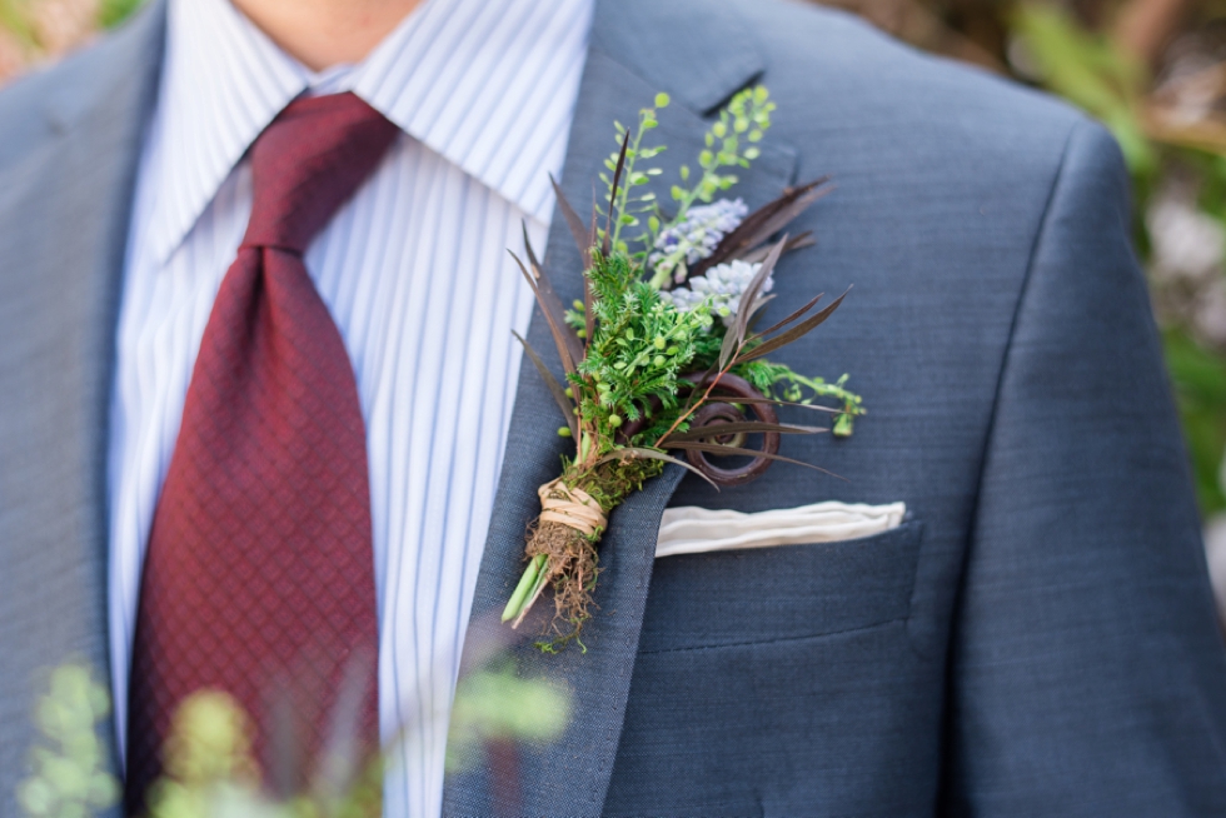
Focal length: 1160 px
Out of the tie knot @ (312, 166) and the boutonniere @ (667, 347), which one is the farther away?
The tie knot.
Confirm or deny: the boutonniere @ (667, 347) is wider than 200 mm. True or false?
False.
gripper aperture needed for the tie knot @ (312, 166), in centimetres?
3.8 cm.
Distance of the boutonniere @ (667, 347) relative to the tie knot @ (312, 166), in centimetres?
15.9 cm.
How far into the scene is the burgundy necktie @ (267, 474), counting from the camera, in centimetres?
37.7 cm.
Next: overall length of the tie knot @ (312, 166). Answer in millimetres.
64 mm.
